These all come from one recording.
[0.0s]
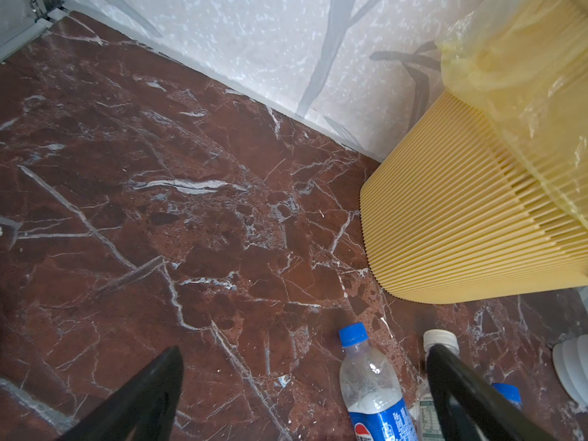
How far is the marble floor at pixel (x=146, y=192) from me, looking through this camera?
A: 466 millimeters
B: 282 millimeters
B: 282 millimeters
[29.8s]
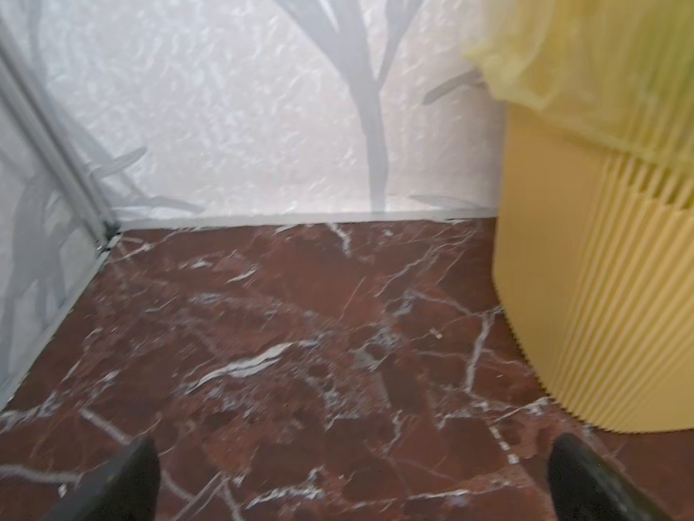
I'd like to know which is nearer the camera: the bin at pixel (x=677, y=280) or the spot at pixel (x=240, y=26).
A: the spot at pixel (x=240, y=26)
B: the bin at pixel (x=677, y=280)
B: the bin at pixel (x=677, y=280)
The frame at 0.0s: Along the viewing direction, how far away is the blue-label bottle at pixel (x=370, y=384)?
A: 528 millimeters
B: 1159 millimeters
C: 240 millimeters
C: 240 millimeters
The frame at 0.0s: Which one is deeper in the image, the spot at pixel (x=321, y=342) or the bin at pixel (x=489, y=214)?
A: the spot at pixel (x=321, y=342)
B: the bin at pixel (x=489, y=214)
A: the spot at pixel (x=321, y=342)
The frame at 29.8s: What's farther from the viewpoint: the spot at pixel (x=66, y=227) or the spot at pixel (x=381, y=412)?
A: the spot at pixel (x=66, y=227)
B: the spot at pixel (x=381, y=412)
A: the spot at pixel (x=66, y=227)
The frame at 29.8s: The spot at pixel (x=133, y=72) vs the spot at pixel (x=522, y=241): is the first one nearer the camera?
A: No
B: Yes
A: No
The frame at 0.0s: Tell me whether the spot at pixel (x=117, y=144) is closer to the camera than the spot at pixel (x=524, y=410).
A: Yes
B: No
A: Yes
